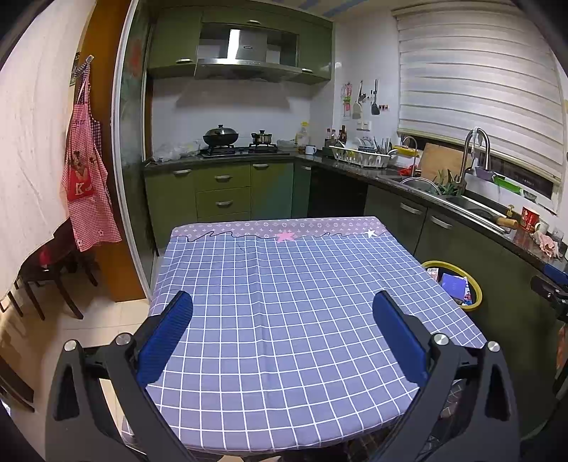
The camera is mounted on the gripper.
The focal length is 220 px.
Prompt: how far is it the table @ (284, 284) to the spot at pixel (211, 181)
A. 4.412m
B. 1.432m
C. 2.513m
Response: B.

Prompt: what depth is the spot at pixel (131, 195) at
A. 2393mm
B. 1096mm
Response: B.

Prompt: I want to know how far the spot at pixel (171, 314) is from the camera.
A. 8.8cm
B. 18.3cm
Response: A.

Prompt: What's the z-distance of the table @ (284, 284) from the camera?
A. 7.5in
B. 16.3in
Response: B.

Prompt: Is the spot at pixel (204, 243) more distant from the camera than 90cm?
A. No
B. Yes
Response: A.

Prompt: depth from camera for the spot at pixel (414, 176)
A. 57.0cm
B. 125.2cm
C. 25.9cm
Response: B.

